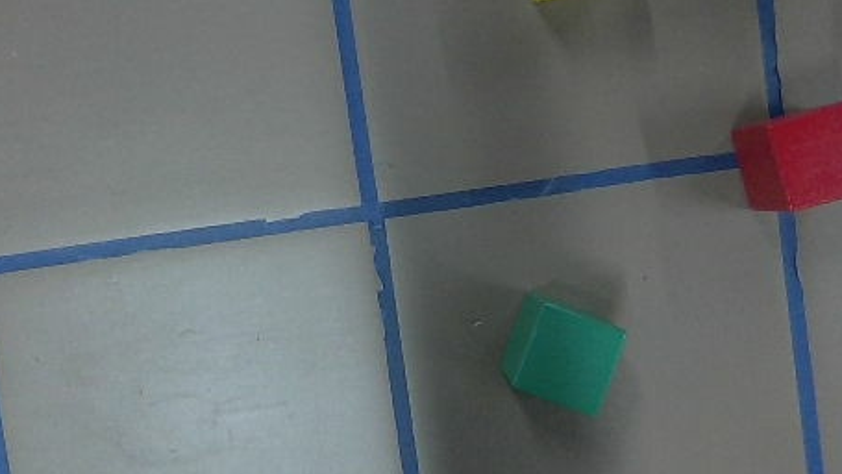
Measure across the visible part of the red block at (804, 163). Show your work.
True span ≈ 4.8 cm
Opposite edges: (792, 116), (815, 203)
Span in pixels = √((815 − 792)² + (203 − 116)²) = 90 px
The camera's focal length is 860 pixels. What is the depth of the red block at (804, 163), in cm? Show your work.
Distance from the camera = focal length × true span / span in pixels = 860 × 4.8 / 90 = 45.9 cm
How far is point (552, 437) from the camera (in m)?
0.505
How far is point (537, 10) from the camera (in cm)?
49.2
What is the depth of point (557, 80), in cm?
49.4
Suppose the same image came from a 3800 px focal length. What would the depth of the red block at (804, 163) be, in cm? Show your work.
Distance from the camera = focal length × true span / span in pixels = 3800 × 4.8 / 90 = 202.7 cm
